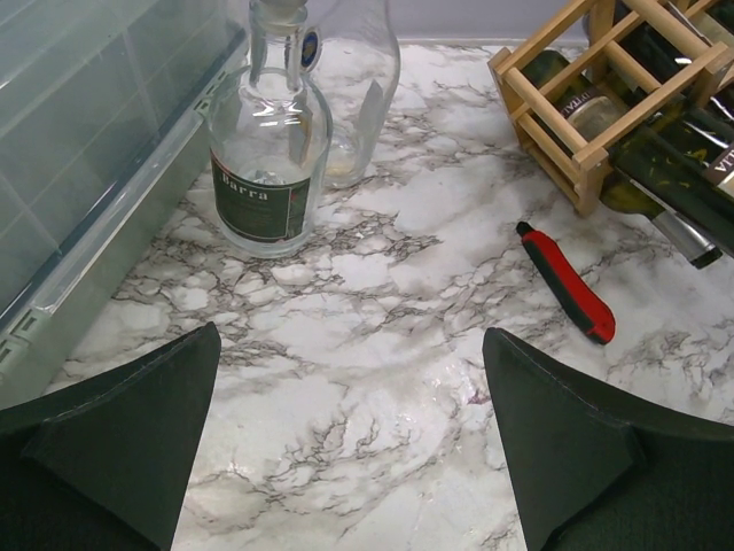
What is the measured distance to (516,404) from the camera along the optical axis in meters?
0.118

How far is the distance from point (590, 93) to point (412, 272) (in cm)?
27.8

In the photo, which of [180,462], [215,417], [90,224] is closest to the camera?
[180,462]

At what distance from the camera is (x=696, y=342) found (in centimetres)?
50.9

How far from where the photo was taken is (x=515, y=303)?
474 mm

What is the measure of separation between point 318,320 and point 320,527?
0.168m

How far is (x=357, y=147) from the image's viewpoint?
45.5 cm

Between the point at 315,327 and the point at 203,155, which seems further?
the point at 203,155

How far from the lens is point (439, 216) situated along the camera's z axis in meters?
0.506

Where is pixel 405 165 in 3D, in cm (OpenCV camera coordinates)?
(4.1, -13.5, 52.9)

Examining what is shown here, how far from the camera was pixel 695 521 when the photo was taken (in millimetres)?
58

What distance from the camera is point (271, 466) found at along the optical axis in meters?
0.347

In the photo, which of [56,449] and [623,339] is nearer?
[56,449]

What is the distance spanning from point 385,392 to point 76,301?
0.248m

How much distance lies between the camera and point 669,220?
1.515 ft

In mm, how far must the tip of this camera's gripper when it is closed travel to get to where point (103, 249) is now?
218

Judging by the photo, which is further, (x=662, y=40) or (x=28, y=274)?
(x=662, y=40)

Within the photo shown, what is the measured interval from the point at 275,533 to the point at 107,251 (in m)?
0.238

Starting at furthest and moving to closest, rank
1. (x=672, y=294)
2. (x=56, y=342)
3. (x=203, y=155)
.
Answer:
(x=672, y=294)
(x=203, y=155)
(x=56, y=342)

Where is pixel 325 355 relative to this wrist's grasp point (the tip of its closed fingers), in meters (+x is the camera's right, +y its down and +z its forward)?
(-0.034, 0.047, 0.250)

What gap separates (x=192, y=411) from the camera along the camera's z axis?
126mm

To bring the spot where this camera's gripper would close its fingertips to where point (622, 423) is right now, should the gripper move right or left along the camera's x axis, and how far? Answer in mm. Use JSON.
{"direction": "right", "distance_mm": 48}

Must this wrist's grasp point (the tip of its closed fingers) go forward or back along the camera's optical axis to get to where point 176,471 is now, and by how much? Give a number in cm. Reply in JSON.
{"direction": "back", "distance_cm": 3.3}

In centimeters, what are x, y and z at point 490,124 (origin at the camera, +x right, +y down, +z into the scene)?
(16.1, -21.0, 60.2)

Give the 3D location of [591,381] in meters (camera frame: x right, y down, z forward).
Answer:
(0.048, 0.022, 0.097)

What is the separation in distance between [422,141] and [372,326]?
26.0 centimetres

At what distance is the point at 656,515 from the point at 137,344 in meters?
0.382
